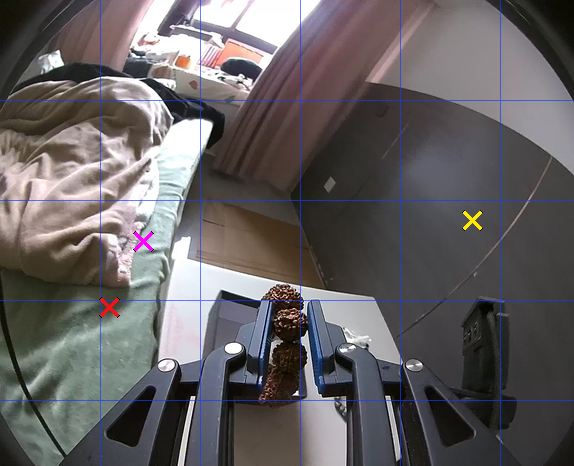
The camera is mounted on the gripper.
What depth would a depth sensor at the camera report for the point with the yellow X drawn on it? 573 millimeters
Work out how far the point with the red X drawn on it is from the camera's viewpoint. 195 millimeters
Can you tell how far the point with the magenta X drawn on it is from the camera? 295 millimeters
